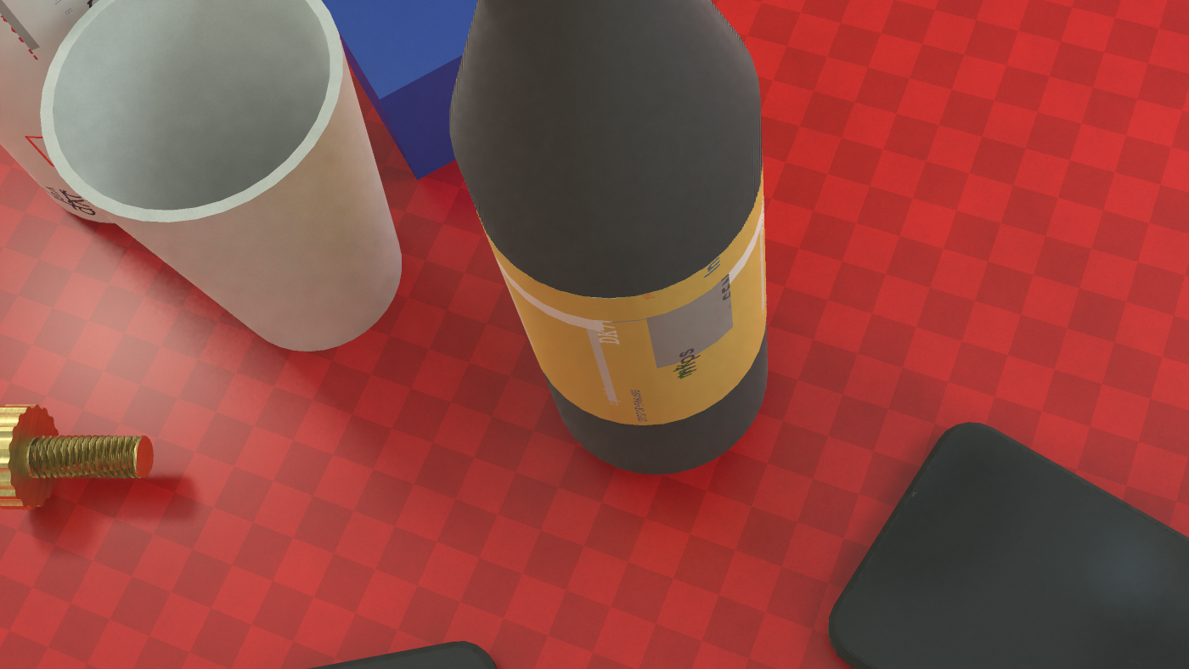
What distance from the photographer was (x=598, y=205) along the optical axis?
262 mm

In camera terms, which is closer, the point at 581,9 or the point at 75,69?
the point at 581,9

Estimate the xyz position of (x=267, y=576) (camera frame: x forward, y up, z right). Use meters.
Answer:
(0.397, -0.066, -0.089)

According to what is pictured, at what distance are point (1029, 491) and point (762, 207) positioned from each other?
12.0cm

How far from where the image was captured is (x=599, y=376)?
0.333m

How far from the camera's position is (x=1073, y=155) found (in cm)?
41.8

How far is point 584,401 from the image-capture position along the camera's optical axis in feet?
1.165

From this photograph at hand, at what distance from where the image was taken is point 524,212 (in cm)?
26.9

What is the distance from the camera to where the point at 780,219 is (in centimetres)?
42.1

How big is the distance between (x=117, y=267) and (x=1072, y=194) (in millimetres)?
280

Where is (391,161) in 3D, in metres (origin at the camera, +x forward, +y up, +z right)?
(0.444, 0.052, -0.062)

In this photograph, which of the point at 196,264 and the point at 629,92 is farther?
the point at 196,264

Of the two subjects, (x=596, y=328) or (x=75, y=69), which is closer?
(x=596, y=328)

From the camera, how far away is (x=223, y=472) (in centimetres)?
41.1

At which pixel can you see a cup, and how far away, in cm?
(217, 134), 40.1 cm

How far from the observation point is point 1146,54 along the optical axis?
428mm

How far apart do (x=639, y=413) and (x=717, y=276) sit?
0.062 meters

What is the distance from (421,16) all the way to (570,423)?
121 millimetres
